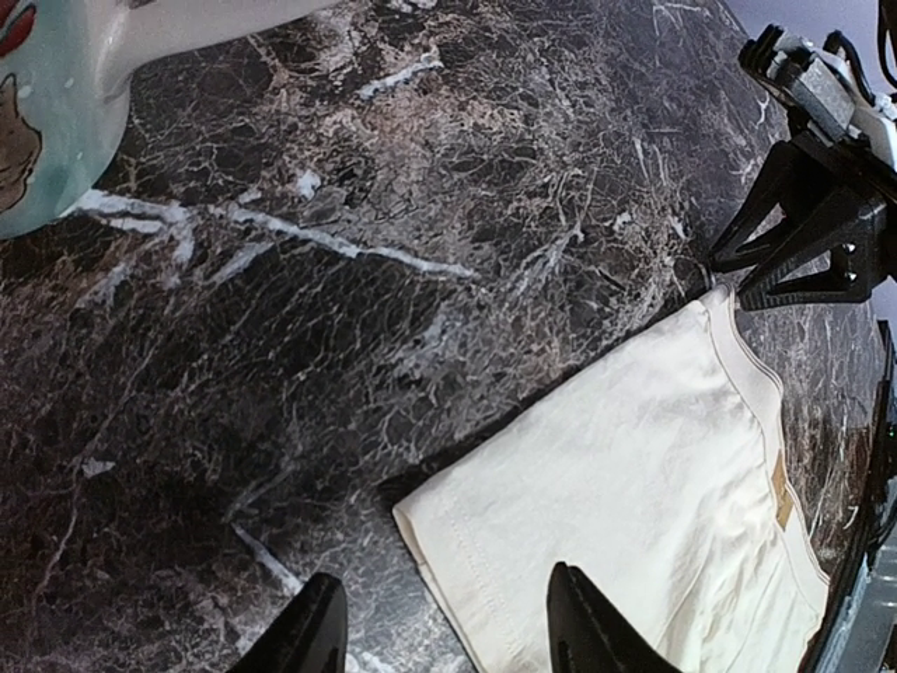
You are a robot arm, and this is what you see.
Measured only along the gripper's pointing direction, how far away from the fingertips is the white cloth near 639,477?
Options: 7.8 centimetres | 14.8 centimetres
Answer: 7.8 centimetres
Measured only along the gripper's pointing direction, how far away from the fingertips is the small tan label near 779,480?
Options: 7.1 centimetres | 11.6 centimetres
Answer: 11.6 centimetres
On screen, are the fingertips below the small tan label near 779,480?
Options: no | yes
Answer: yes
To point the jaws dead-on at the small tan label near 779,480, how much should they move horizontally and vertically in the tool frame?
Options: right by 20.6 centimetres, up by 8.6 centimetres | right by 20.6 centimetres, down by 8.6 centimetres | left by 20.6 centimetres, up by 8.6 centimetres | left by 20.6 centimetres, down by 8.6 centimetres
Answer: right by 20.6 centimetres, down by 8.6 centimetres
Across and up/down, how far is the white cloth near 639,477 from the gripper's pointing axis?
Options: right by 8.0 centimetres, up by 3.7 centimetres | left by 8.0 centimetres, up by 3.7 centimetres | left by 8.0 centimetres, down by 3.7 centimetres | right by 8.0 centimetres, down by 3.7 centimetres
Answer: right by 8.0 centimetres, down by 3.7 centimetres
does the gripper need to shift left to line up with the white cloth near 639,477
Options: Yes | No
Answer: No
